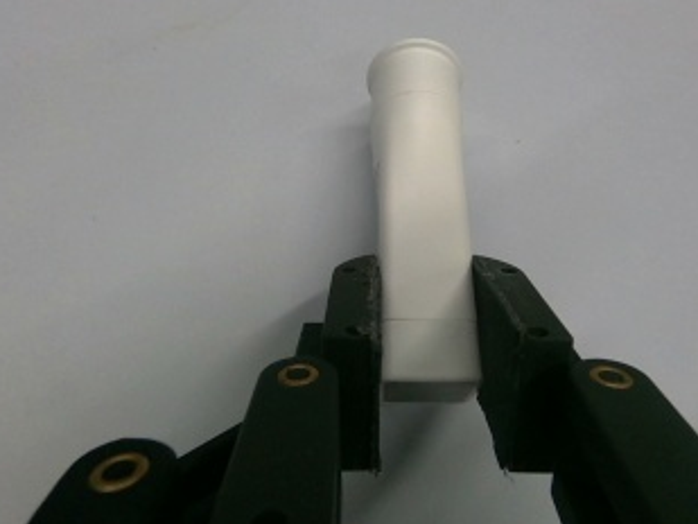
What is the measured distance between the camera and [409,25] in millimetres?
180

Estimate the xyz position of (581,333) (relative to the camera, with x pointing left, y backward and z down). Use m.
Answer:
(-0.061, -0.124, 0.019)

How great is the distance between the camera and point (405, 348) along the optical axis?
3.51 inches

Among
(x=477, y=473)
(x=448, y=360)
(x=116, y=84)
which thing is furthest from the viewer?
(x=116, y=84)

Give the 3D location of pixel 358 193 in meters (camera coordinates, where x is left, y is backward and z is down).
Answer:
(-0.003, -0.143, -0.020)

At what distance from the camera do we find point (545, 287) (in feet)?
0.426

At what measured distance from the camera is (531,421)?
7.4 cm

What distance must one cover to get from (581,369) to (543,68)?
0.137m

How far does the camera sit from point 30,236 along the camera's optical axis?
0.135m

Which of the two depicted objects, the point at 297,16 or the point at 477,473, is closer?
the point at 477,473

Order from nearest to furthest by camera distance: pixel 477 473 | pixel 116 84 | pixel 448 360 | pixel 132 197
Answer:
pixel 448 360, pixel 477 473, pixel 132 197, pixel 116 84

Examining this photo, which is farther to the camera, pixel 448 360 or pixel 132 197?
pixel 132 197

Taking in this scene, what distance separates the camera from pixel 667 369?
0.119 meters

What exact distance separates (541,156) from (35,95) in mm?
160

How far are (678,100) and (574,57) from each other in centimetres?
3.9

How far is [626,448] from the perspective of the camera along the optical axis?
5.5cm

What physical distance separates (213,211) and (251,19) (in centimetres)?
8.4

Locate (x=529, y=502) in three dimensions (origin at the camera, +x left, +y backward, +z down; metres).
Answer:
(-0.040, -0.105, 0.053)

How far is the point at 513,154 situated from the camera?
0.152 m

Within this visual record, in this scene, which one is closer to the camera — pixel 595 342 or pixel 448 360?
pixel 448 360

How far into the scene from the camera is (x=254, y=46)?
6.80 inches

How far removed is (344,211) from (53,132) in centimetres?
9.1

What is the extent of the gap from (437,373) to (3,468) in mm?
94
